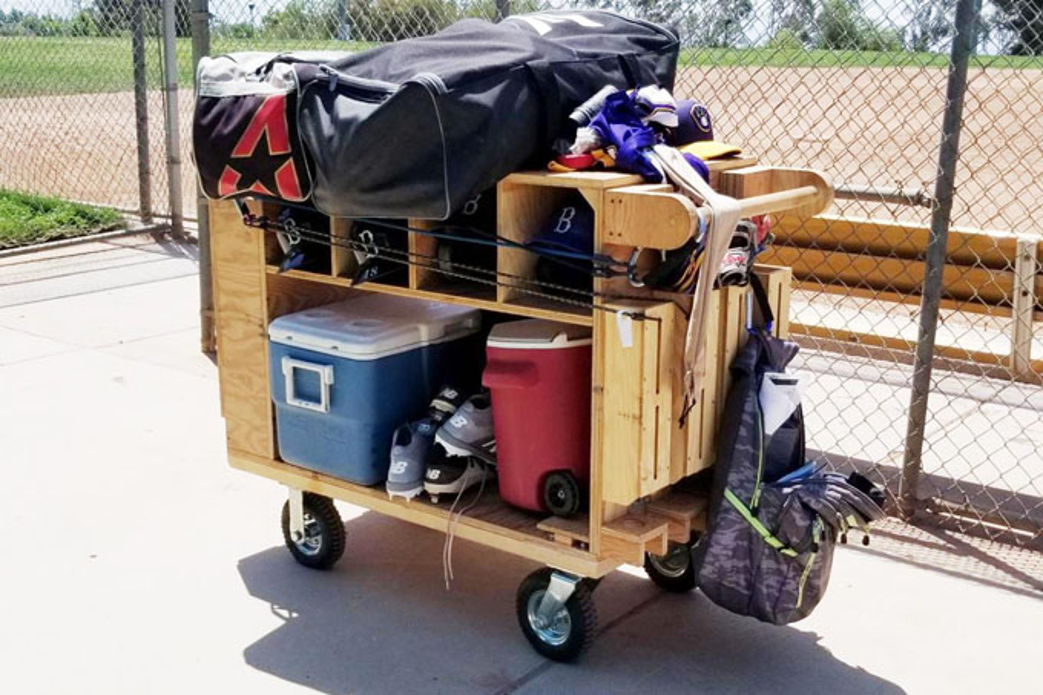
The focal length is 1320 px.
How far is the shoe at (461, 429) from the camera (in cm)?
398.8
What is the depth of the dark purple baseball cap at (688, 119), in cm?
391.0
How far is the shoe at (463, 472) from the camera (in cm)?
395.3
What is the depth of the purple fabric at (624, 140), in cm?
358.6
